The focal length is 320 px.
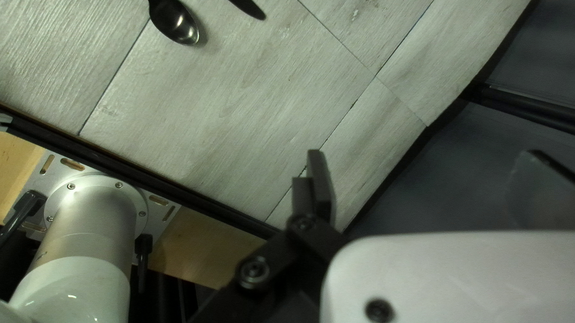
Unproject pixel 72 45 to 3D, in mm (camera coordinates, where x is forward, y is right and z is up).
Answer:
(369, -241, 130)

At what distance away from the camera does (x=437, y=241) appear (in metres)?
0.080

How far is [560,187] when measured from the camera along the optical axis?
120 mm

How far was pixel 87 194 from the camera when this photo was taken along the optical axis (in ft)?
1.283

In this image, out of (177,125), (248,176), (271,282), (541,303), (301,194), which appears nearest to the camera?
(541,303)

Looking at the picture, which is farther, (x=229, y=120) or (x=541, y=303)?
(x=229, y=120)

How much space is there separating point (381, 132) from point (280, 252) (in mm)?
498

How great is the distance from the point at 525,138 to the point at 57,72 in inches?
28.07

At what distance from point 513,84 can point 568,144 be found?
16.3cm

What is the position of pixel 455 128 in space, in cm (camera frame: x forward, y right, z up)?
(65.8, 35.6, 6.3)

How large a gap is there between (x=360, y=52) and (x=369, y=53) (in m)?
0.016

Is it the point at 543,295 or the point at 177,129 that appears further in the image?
the point at 177,129

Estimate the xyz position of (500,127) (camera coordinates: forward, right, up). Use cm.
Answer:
(59.8, 40.6, 5.9)

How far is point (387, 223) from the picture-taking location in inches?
25.89

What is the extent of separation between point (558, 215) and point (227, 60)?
38.8 cm

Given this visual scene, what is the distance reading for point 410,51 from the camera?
0.514 meters

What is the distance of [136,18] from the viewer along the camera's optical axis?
37.7 cm

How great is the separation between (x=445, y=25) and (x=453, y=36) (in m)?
0.027

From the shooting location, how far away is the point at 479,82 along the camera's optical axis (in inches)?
25.92

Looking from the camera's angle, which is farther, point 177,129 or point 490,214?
point 490,214

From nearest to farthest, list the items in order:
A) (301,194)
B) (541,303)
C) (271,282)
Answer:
1. (541,303)
2. (271,282)
3. (301,194)

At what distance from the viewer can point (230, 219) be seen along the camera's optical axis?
0.517 m

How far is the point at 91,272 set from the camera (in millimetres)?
292
